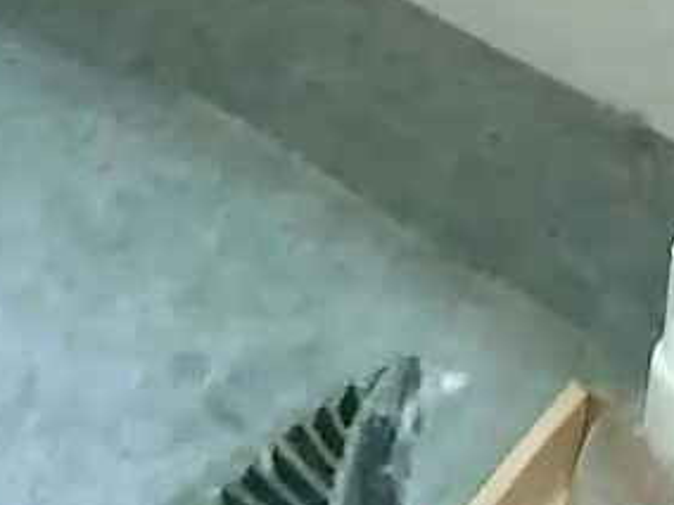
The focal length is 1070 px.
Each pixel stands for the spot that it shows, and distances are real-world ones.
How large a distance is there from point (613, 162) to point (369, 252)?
9.6cm

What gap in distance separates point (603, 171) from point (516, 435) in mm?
109

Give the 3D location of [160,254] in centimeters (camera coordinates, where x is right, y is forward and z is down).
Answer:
(-5.6, 36.2, 0.0)

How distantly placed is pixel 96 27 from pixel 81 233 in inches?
3.86

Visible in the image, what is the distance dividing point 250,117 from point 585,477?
21.0 cm

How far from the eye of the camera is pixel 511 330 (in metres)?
0.338

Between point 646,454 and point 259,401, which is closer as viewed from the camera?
point 646,454

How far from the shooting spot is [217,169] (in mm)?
382

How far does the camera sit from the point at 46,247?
36.6 cm

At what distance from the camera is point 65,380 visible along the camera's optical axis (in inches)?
13.31

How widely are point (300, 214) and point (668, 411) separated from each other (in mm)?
196

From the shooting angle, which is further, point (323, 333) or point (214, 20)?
point (214, 20)

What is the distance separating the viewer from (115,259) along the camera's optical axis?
1.189 feet

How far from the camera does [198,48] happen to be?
41.7cm

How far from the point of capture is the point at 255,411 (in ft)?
1.074

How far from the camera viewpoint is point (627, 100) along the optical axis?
15.21 inches

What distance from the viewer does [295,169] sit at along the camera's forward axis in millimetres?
380

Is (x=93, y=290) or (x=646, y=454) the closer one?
(x=646, y=454)

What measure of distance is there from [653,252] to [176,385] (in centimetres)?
15.9

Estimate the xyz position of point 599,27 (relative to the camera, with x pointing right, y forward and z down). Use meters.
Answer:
(0.093, 0.372, -0.081)

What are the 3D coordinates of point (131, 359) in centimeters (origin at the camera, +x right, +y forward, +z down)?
(-6.0, 34.0, 3.2)

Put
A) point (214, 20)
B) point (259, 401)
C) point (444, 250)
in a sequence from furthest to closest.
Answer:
point (214, 20), point (444, 250), point (259, 401)

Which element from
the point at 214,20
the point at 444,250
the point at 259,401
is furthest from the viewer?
the point at 214,20
